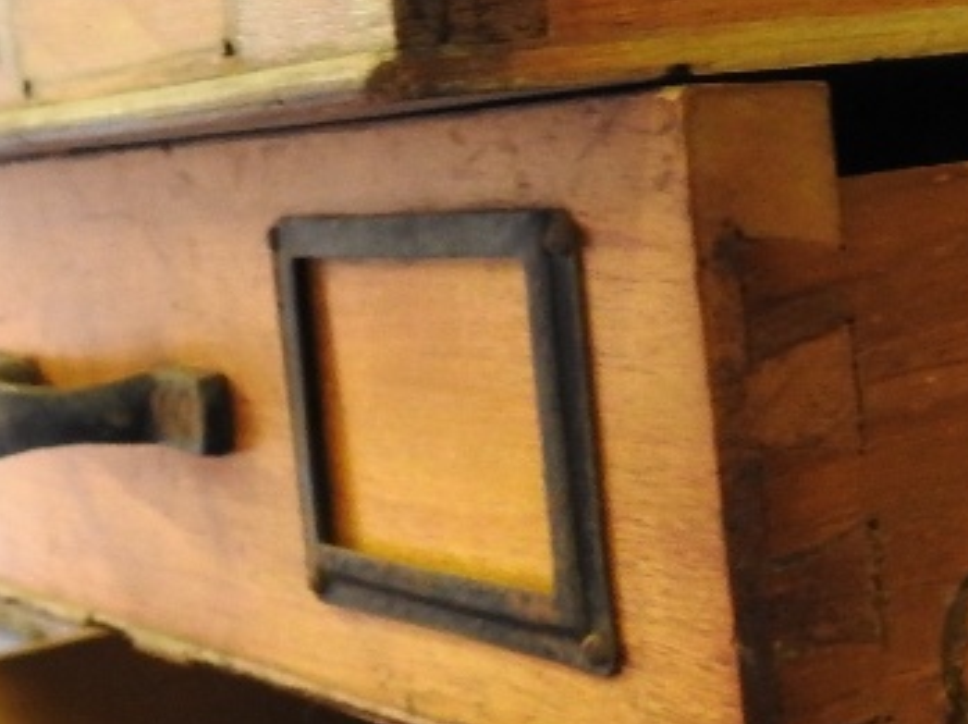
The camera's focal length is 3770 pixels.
Give me the width of the metal label holder frame at pixel [561, 434], please. (Unit: millimetres) Answer in JSON. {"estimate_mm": 61}
real length of the metal label holder frame at pixel [561, 434] (millimetres)? Answer in JSON. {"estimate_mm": 92}
Which one is farther, camera-wise: the metal drawer handle at pixel [76, 411] or the metal label holder frame at pixel [561, 434]? Answer in JSON. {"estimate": "metal drawer handle"}
